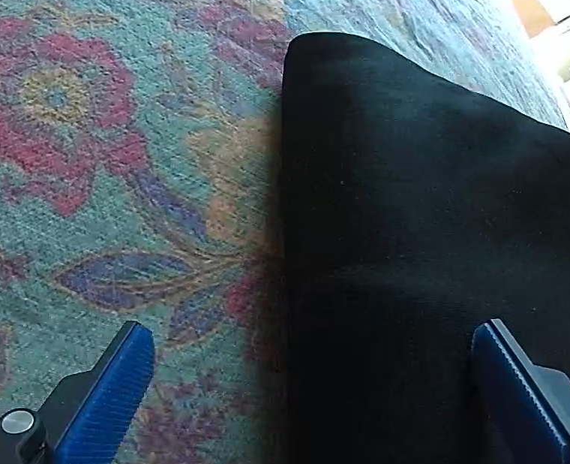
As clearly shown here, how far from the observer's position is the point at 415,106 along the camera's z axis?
0.193 meters

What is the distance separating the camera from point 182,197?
158 mm

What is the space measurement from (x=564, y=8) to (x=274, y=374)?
2566 millimetres

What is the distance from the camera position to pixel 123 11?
166mm

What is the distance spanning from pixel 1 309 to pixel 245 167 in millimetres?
109

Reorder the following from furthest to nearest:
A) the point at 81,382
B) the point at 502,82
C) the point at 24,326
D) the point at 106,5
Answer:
the point at 502,82
the point at 106,5
the point at 24,326
the point at 81,382

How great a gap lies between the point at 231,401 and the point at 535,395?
93 mm

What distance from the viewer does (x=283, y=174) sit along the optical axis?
0.189 meters

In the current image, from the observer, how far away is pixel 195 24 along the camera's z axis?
193mm

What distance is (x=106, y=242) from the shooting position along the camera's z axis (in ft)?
0.438

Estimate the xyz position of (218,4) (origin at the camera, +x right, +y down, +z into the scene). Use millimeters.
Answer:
(-34, -112, 207)

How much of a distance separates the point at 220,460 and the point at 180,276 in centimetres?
6.1

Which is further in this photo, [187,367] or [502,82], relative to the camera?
[502,82]

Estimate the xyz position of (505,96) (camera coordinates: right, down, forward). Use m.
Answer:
(0.305, -0.185, 0.565)

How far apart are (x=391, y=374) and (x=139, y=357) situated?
6.8 centimetres

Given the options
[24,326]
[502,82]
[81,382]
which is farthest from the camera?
[502,82]

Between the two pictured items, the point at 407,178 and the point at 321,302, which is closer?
the point at 321,302

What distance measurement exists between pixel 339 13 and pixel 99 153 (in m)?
0.222

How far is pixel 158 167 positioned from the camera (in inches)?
6.10

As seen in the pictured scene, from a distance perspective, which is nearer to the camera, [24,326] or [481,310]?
[24,326]

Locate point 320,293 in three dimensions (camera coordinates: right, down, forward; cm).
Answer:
(1.1, 1.9, 14.4)

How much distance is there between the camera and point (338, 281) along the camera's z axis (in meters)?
0.142

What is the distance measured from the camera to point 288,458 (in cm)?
14.7
